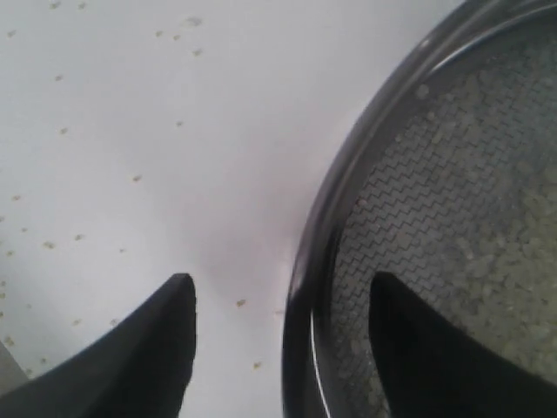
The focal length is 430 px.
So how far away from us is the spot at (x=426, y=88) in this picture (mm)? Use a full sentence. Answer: In this image, the depth of the spot at (x=426, y=88) is roughly 132 mm.
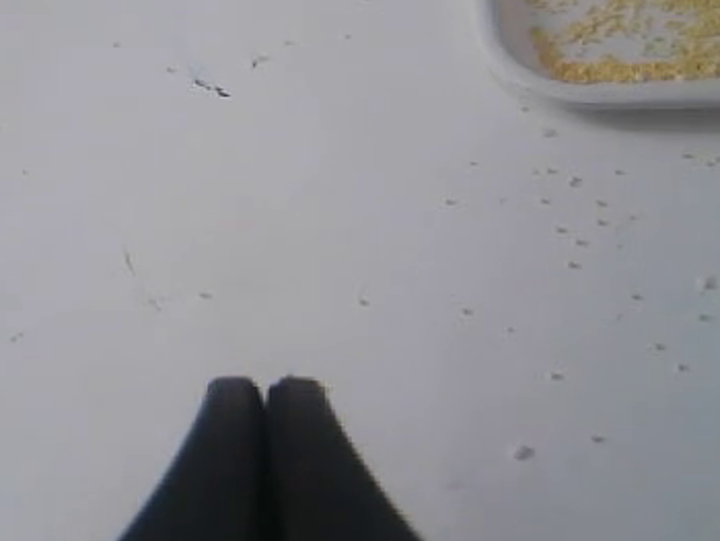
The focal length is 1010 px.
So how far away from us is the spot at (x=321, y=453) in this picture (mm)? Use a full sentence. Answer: In this image, the depth of the spot at (x=321, y=453) is roughly 98 mm.
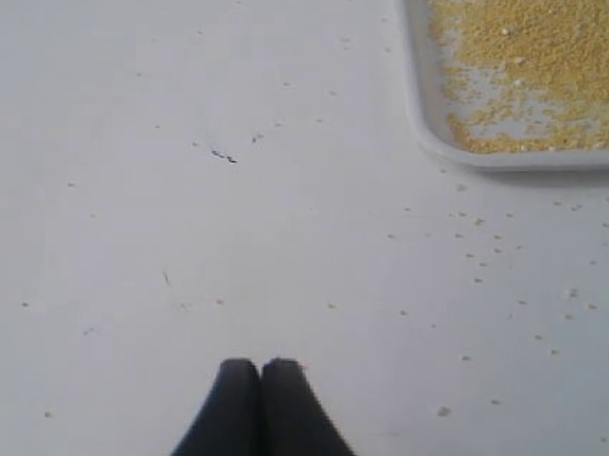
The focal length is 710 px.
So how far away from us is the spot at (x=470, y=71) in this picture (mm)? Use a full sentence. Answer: In this image, the depth of the spot at (x=470, y=71) is roughly 348 mm.
